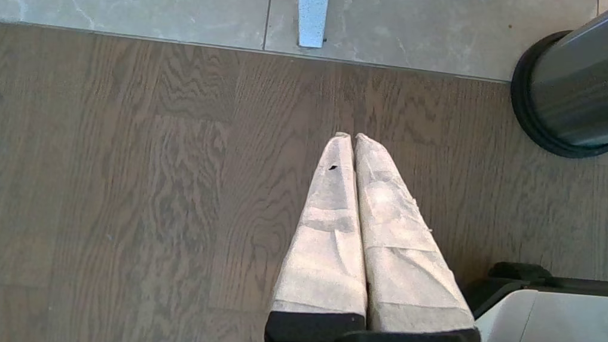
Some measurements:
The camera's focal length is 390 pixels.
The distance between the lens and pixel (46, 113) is sixty-eight centimetres.
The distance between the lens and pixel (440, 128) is sixty-nine centimetres.
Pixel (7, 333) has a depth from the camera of sixty-five centimetres.
